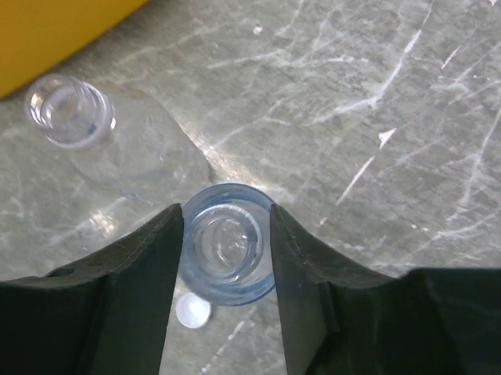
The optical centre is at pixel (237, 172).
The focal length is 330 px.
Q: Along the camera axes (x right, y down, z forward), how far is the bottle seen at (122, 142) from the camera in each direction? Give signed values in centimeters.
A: [-5.6, -1.5, 16.4]
